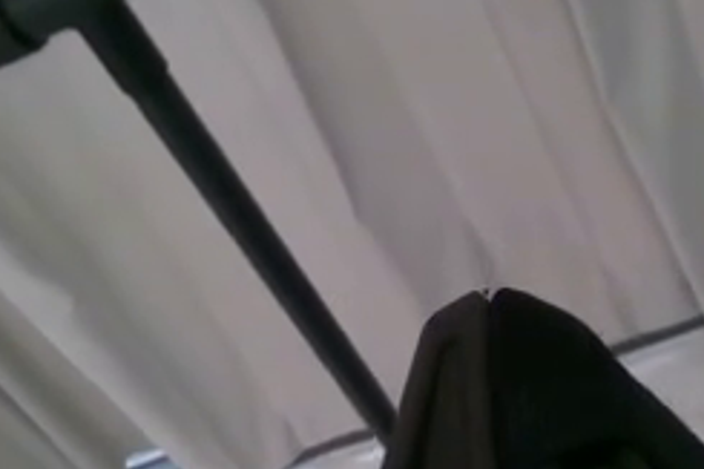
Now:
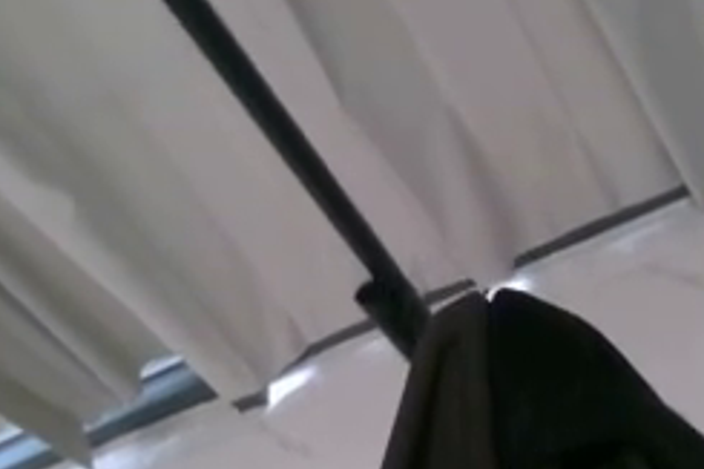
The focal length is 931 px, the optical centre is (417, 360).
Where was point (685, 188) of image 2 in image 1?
[703, 318]
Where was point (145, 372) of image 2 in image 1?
[129, 464]
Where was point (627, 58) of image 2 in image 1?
[655, 189]
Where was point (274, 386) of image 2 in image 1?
out of view
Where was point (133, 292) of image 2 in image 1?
[125, 390]
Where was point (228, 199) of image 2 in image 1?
[231, 301]
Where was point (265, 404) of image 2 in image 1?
out of view
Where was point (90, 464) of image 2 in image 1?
out of view
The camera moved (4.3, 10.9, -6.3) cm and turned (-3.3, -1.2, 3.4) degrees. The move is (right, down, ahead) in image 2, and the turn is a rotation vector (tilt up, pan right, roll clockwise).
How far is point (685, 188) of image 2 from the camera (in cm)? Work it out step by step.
In image 1: (703, 318)
Lens distortion: small
Without the rotation = (703, 318) rotated by (3.3, 1.2, -3.4) degrees = (721, 246)
Disparity in y = 246 - 188 = 58 px
Pixels from centre = 246 - 360 = -114 px
Depth = (focal length * move down - pixels from centre * move ahead) / disparity = (931 * 10.9 - (-114) * (-6.3)) / 58 = (10147.9 - 718.2) / 58 = 9429.7 / 58 = 162.6 cm
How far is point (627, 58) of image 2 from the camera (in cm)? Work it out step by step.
In image 1: (655, 189)
Lens distortion: small
Without the rotation = (655, 189) rotated by (3.3, 1.2, -3.4) degrees = (667, 117)
Disparity in y = 117 - 58 = 59 px
Pixels from centre = 117 - 360 = -243 px
Depth = (focal length * move down - pixels from centre * move ahead) / disparity = (931 * 10.9 - (-243) * (-6.3)) / 59 = (10147.9 - 1530.9) / 59 = 8617 / 59 = 146.1 cm
